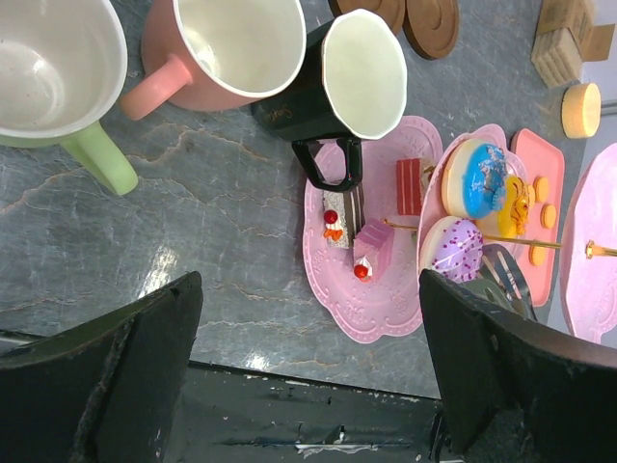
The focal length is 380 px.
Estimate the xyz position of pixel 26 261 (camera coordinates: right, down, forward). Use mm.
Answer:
(-182, 18, 236)

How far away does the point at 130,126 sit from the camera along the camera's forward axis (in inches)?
10.52

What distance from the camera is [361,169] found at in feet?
0.895

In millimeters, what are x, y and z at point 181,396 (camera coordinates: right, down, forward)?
(-107, 133, 304)

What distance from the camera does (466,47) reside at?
0.526 metres

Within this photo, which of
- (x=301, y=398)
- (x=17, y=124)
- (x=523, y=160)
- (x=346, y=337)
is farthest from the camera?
(x=523, y=160)

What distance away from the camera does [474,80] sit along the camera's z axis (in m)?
0.545

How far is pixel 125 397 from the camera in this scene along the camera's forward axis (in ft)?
0.294

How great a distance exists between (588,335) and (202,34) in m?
0.369

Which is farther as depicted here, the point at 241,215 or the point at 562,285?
the point at 241,215

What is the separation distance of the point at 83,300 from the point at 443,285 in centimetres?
24.3

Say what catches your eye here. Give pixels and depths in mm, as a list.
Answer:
- stand [386,309]: 446 mm
- purple donut [453,246]: 287 mm
- blue donut [477,178]: 297 mm

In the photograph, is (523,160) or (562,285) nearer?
(562,285)

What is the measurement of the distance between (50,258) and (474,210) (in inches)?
12.29

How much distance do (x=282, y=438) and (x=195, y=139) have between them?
29.3cm

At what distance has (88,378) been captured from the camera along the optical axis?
0.075 m

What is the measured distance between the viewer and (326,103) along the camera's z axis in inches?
9.41

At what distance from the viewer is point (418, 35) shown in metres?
0.442
